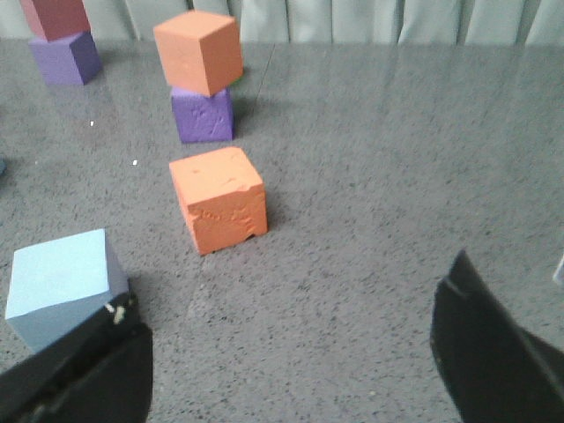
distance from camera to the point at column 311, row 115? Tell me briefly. The camera sees the point at column 311, row 115 at a depth of 527 mm.
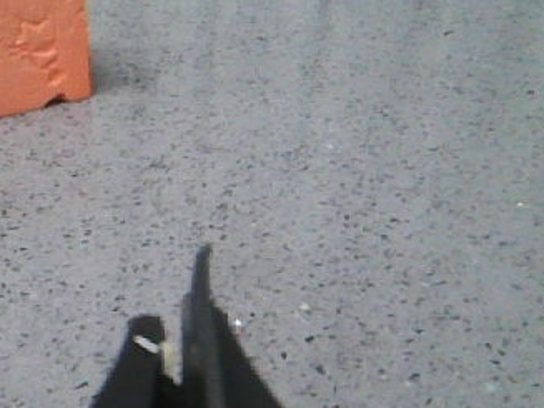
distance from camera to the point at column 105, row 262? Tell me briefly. The camera sees the point at column 105, row 262 at a depth of 251 mm.
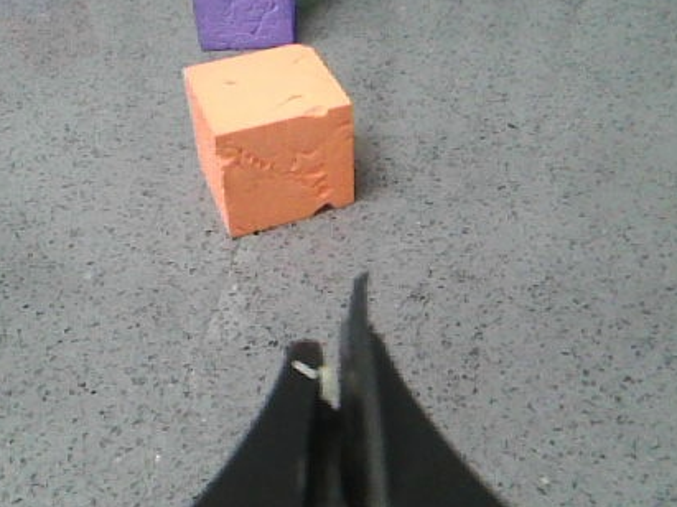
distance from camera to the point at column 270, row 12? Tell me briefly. The camera sees the point at column 270, row 12 at a depth of 478 mm.
